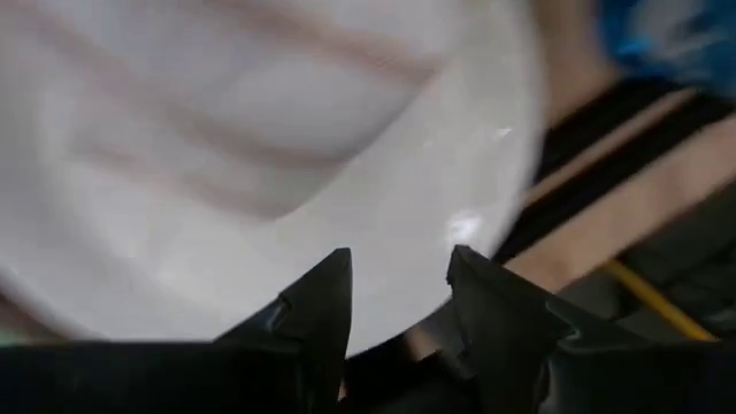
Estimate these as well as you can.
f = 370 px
How far is the spot at pixel <228, 239> from where the picture was taken? Measure in centimeters. Return JSON.
=> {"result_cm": 23.4}
Tell me the distance from the viewpoint to the white plate at <265, 150>. Measure in centimeters. Return JSON.
=> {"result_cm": 21.5}
For this image, determine the depth of the spot at pixel <413, 128>. Measure in centimeters. Return JSON.
=> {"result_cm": 23.1}
